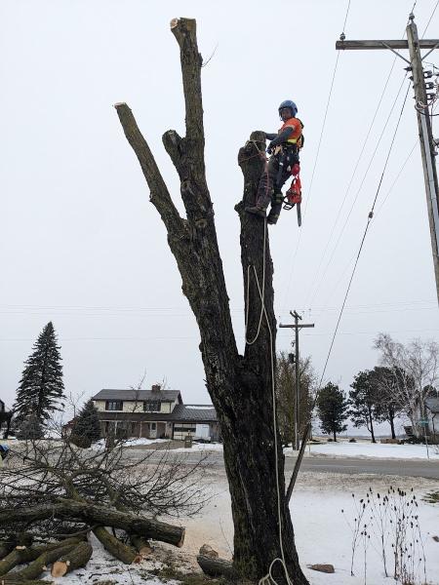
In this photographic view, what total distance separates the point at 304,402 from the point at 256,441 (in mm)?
30088

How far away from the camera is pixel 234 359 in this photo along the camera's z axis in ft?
13.2

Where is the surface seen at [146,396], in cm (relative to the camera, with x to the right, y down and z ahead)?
(-724, 1035, 4731)

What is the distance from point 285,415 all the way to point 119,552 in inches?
1124

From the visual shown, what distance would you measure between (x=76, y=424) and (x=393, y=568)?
4.96m

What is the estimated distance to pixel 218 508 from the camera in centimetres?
897

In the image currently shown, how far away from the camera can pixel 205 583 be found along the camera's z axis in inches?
166

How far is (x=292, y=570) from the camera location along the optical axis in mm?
3871

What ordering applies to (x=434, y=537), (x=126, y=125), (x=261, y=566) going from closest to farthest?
1. (x=261, y=566)
2. (x=126, y=125)
3. (x=434, y=537)

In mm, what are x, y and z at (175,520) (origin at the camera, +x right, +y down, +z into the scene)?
(-716, 3673, 7656)

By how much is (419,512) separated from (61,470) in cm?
651

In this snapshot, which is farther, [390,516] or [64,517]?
[390,516]

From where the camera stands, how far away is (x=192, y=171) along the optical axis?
4.37 meters

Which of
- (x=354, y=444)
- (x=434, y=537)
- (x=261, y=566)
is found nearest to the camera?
(x=261, y=566)

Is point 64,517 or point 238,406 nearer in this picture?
point 238,406

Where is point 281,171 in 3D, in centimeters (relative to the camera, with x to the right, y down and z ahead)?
(66, -130, 509)

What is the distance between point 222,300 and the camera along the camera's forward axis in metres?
4.19

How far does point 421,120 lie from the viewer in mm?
6418

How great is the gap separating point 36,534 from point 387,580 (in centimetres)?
394

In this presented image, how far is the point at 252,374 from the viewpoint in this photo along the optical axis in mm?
3996

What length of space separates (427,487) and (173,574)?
8.92 m

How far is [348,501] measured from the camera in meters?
9.89
